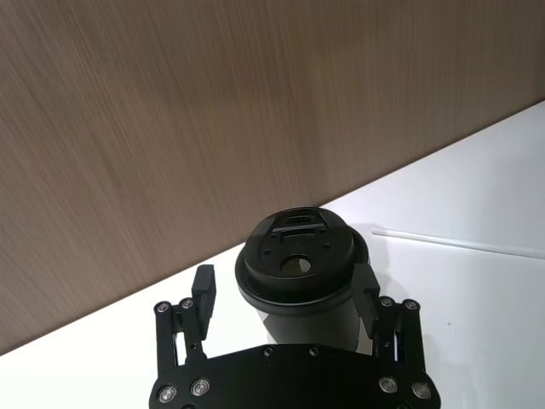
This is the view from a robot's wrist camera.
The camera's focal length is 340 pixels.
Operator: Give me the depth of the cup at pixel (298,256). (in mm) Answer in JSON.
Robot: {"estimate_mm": 208}
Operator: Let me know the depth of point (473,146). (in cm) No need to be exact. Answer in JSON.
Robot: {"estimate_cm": 51}
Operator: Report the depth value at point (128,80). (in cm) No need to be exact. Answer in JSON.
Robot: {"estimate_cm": 30}
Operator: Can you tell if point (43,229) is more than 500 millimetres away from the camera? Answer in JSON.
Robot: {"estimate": false}
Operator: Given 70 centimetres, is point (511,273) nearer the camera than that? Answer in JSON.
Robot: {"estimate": true}
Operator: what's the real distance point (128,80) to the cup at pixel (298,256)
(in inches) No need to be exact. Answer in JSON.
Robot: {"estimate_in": 9}
